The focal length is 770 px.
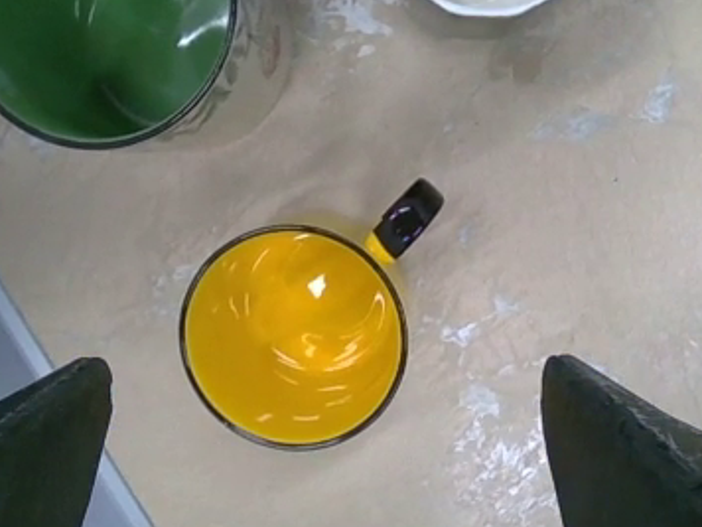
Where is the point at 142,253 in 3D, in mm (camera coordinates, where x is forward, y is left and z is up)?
(385, 104, 5)

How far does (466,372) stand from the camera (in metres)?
0.378

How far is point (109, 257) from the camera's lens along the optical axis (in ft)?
1.271

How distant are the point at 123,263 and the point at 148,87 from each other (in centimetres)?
8.8

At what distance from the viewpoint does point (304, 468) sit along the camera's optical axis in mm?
394

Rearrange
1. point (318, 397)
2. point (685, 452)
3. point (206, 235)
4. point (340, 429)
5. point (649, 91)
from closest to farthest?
point (685, 452) → point (340, 429) → point (318, 397) → point (649, 91) → point (206, 235)

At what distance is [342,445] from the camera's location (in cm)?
39.0

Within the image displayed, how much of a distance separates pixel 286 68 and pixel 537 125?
120 mm

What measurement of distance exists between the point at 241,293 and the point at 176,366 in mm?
82

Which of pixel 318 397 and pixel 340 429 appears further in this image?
pixel 318 397

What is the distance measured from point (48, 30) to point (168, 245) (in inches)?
4.49

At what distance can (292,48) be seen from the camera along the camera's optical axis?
363mm

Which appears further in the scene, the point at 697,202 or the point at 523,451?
the point at 523,451

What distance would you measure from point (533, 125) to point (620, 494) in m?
0.274

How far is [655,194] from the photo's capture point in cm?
35.5

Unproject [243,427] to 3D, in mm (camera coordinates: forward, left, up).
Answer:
(302, 42, -64)

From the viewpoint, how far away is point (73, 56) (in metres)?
0.345

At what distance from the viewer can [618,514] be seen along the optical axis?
10.5 cm

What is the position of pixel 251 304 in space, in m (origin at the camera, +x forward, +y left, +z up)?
(0.359, 0.046, -0.019)

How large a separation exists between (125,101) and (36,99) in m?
0.075

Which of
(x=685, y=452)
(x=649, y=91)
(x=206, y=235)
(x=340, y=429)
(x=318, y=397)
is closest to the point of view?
(x=685, y=452)

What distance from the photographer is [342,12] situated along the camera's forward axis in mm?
358

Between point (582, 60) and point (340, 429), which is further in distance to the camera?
point (582, 60)
